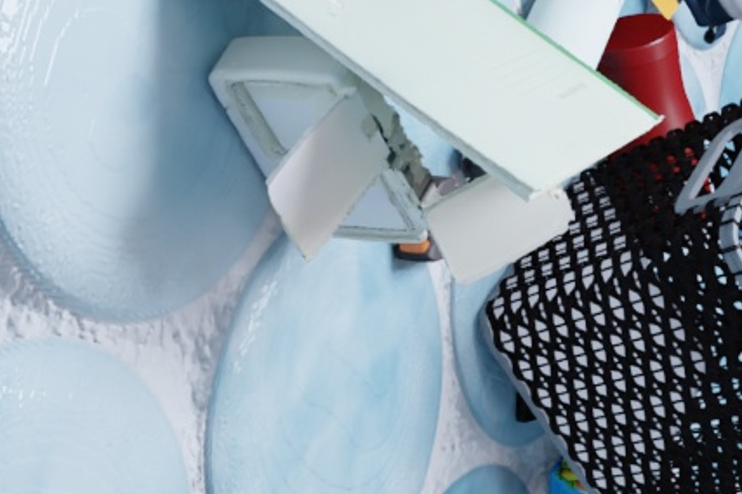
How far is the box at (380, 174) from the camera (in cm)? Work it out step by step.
Edges: (219, 57), (536, 248)
True size ≈ 20.3 cm
Apparent size = √((536 - 219)² + (248 - 57)²) = 370 px
Focal length ≈ 1590 px
Depth = focal length × true size / apparent size = 1590 × 20.3 / 370 = 87.2 cm
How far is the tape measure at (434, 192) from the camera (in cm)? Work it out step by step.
Edges: (439, 177), (413, 263)
True size ≈ 6.2 cm
Apparent size = √((439 - 413)² + (263 - 177)²) = 90 px
Depth = focal length × true size / apparent size = 1590 × 6.2 / 90 = 109.5 cm
